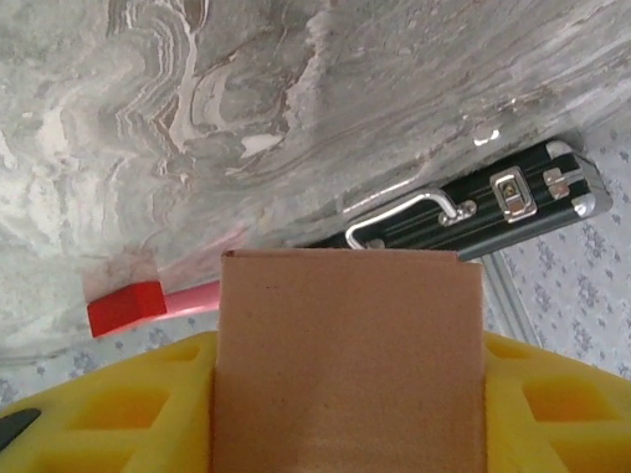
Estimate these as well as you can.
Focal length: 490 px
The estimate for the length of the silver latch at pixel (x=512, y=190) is 4 cm.
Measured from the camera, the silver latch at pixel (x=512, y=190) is 39 cm away.
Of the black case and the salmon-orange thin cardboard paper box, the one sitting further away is the black case.
